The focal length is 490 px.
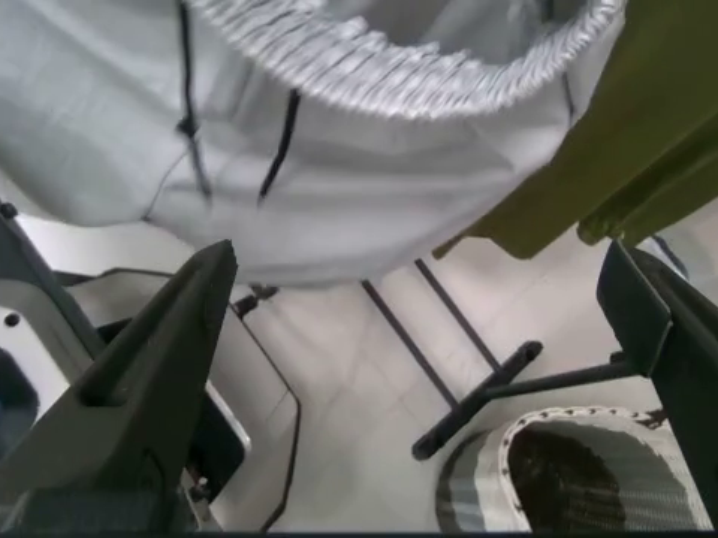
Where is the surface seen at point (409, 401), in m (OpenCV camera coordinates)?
(0.112, 0.293, 1.064)

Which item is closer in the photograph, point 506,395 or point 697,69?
point 697,69

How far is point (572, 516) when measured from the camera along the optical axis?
0.963 m

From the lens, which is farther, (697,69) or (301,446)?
(301,446)

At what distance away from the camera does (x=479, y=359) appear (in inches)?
44.56

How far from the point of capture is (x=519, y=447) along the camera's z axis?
37.75 inches

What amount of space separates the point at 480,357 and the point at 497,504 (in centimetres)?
52.1

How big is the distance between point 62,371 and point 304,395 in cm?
76.8

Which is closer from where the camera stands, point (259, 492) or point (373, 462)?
point (259, 492)

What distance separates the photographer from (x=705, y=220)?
121.7 cm

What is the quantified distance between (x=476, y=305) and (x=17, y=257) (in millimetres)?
1015

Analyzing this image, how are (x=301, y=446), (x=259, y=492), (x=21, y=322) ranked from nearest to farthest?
1. (x=21, y=322)
2. (x=259, y=492)
3. (x=301, y=446)

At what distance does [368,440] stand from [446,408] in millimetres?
194

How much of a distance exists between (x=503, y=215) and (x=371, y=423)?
0.557 metres

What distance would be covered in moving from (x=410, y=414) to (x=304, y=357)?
0.867ft

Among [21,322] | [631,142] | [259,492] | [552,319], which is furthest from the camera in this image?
[552,319]

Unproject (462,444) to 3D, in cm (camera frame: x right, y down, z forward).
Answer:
(21.7, 36.5, 99.1)

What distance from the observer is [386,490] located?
98.3 centimetres

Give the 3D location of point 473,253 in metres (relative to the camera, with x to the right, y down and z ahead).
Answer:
(0.295, -0.040, 1.230)

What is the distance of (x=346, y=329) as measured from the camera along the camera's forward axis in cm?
108.5

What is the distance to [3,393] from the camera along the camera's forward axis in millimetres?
274

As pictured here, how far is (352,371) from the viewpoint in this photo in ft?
3.469

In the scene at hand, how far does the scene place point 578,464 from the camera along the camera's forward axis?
96.9 cm
